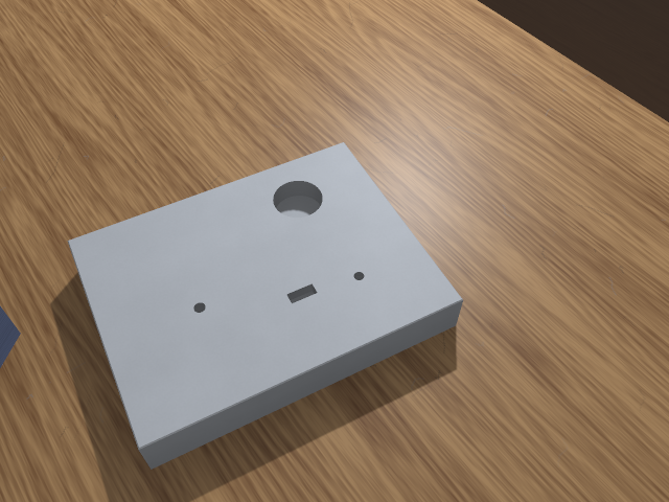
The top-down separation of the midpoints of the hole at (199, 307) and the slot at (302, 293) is 4.3 centimeters.
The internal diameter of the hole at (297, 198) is 2.4 centimeters.
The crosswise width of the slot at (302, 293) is 0.5 centimeters.
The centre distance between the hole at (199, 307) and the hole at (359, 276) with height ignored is 6.9 centimeters.
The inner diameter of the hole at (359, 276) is 0.5 centimeters.
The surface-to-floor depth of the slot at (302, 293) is 0.6 centimeters.
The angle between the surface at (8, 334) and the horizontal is 90°.
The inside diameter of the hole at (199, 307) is 0.5 centimeters.
